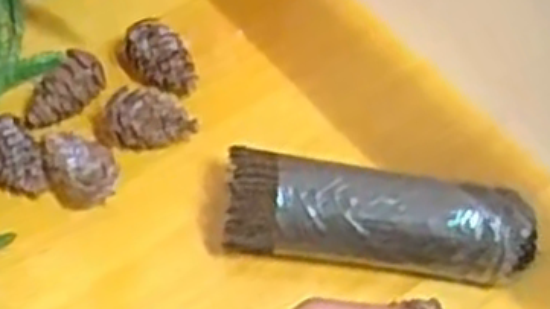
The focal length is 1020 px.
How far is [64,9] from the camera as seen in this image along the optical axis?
17.29 inches

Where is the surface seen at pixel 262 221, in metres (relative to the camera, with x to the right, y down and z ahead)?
(-0.004, 0.024, 0.370)

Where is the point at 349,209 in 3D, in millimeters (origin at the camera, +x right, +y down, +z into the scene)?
(27, 20, 371)

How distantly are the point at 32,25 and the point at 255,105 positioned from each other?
0.344ft

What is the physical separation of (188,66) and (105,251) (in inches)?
3.28

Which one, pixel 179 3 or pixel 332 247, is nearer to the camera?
pixel 332 247

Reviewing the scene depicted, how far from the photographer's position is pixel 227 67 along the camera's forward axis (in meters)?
0.425

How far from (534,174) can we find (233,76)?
0.125 m

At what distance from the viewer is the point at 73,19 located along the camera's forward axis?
1.431ft

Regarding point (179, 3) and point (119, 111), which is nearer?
point (119, 111)

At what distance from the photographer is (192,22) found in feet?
1.444

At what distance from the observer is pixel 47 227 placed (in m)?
0.391

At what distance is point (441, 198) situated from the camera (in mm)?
373

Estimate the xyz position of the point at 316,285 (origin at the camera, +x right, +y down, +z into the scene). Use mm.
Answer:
(15, 49, 384)

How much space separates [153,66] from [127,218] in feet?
0.209

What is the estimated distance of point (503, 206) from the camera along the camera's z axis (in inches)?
14.54

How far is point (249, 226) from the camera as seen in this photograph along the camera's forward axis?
1.217 feet

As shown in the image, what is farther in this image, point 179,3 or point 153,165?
point 179,3

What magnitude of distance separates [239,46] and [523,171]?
0.414 ft

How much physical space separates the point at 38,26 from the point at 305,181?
0.144 m

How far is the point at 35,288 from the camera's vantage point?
0.380 metres
